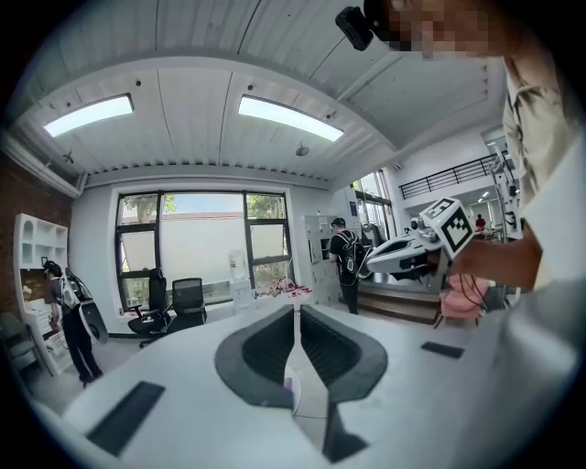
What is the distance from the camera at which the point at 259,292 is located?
2553 millimetres

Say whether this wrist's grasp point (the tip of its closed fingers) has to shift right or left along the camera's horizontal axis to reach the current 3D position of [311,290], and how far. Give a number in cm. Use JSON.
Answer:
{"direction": "right", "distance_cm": 28.6}

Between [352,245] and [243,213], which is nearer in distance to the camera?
[352,245]

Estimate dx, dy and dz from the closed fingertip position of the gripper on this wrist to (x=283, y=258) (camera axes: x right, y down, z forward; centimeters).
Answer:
(-28.0, 45.4, 297.4)

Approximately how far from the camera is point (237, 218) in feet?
9.081

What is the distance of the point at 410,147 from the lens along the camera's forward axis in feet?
5.538

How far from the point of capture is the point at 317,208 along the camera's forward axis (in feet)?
11.083

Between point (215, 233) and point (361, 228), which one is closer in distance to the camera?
point (215, 233)

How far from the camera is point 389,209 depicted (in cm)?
599.5

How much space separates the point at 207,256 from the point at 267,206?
65.66 inches

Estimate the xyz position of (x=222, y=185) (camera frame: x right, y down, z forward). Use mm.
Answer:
(-1450, -1009, 2452)

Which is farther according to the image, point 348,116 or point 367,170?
point 367,170

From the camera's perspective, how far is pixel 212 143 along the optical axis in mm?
1671

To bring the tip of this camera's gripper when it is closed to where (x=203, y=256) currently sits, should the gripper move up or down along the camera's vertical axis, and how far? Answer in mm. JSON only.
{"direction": "down", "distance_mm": 325}

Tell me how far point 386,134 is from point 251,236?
3130 millimetres

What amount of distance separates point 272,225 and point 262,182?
96.9cm

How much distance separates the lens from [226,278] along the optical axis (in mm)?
2520

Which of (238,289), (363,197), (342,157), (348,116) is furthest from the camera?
(363,197)

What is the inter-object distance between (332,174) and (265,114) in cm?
249.6

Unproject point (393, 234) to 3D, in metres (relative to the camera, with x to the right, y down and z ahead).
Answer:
(4.675, -0.071, 5.803)

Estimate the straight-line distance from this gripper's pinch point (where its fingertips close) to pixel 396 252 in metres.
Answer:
0.194

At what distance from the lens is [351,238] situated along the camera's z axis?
2146 mm

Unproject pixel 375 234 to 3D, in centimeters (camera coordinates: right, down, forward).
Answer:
(257.8, -4.7, 406.5)

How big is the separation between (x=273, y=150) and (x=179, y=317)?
305.2 centimetres

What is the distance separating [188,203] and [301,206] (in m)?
2.443

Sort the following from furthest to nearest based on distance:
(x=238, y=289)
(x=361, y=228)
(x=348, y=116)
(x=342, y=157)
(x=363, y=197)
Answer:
(x=363, y=197), (x=361, y=228), (x=342, y=157), (x=238, y=289), (x=348, y=116)

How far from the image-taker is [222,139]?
1654 millimetres
